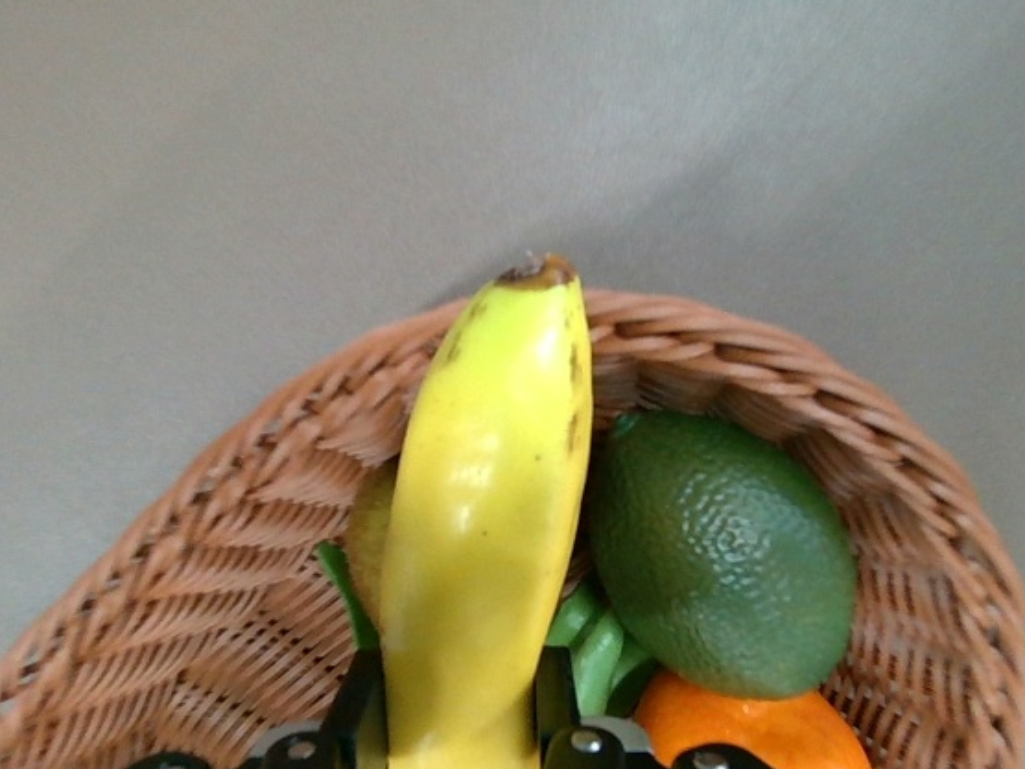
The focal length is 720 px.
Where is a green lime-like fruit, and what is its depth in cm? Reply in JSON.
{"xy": [718, 541], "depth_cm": 17.0}
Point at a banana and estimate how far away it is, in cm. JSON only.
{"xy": [480, 533], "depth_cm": 12.8}
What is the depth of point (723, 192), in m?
0.23
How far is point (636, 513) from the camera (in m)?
0.18
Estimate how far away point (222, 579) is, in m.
0.21
